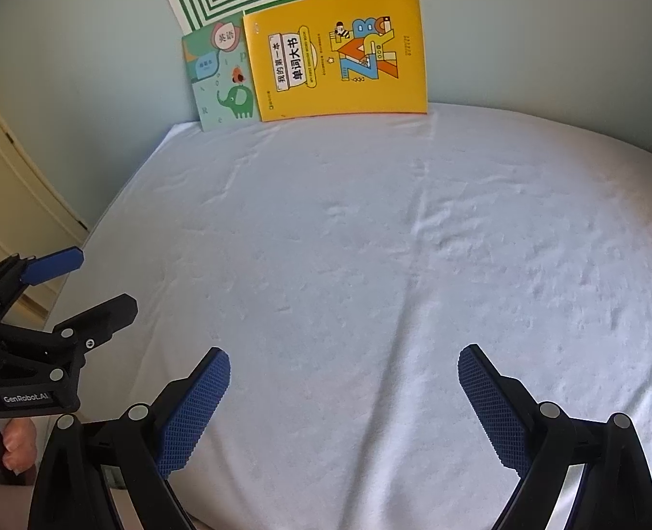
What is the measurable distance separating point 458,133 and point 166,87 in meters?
0.71

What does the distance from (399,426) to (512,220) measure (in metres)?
0.25

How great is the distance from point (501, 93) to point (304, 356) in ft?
1.76

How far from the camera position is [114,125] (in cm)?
75.0

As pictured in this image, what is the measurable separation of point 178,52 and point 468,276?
29.73 inches

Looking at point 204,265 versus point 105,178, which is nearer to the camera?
point 204,265

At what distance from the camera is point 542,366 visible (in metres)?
0.20

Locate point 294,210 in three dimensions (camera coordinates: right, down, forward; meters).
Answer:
(-0.041, -0.071, 0.376)

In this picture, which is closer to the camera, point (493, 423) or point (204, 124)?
point (493, 423)

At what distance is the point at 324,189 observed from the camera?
1.262 feet

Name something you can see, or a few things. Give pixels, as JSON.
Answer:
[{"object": "cream door", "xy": [6, 186]}]

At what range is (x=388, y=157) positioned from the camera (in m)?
0.39

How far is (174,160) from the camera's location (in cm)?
57.3

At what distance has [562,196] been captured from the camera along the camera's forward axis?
0.29m

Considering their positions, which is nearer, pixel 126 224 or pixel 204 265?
pixel 204 265

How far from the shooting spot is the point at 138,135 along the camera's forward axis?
76.8cm

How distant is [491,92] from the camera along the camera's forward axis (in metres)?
0.41

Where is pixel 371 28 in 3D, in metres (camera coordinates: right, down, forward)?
(0.068, -0.393, 0.372)
